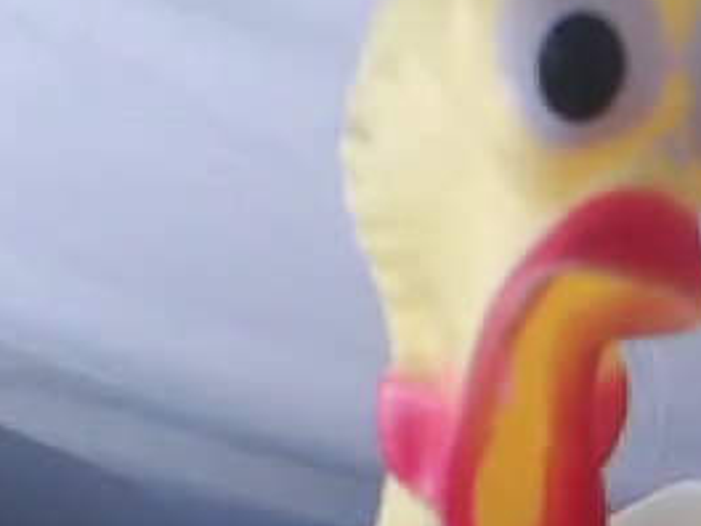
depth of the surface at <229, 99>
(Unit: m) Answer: 0.598
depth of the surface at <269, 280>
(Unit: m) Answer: 0.684
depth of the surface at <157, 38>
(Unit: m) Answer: 0.584
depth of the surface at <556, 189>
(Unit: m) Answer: 0.094
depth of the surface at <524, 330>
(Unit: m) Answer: 0.096
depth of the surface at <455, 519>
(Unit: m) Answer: 0.101
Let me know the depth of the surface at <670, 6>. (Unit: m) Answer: 0.091
